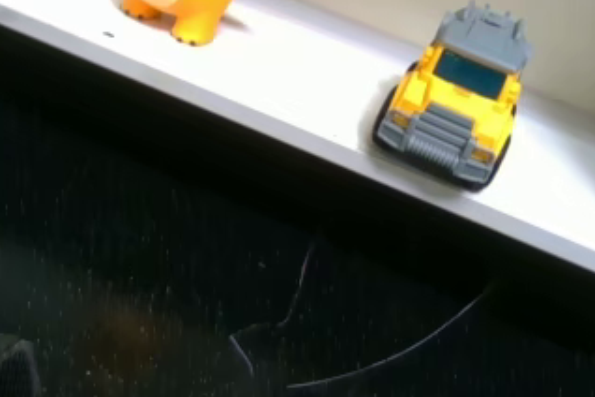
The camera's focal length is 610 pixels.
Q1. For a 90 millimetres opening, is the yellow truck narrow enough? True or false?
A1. true

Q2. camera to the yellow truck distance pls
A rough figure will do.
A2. Approximately 276 millimetres.

